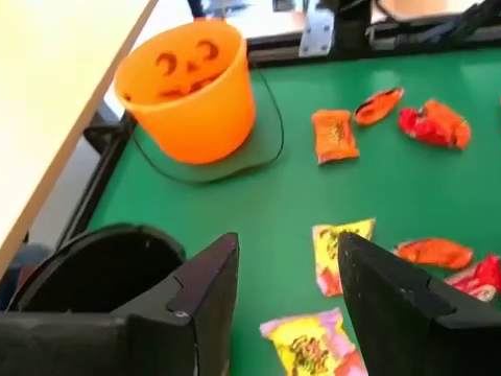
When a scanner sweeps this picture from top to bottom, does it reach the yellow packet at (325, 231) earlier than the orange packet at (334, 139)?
no
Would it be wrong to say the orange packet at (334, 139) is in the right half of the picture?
no
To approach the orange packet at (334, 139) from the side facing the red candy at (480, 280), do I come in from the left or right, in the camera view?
right
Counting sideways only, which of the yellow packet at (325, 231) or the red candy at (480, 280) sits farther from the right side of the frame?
the yellow packet
